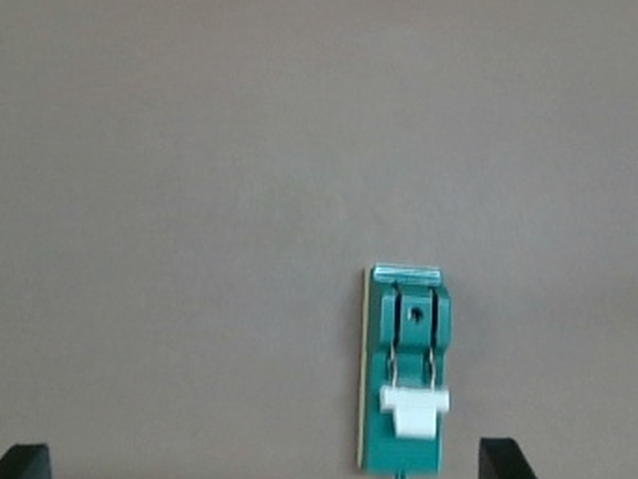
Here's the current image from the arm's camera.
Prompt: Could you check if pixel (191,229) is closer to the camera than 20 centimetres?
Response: No

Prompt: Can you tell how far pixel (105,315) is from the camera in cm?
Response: 43.3 centimetres

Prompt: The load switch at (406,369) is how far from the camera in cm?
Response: 42.0 centimetres

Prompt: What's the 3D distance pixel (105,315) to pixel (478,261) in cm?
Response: 23.3 centimetres

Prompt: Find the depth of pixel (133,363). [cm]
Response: 43.3 centimetres

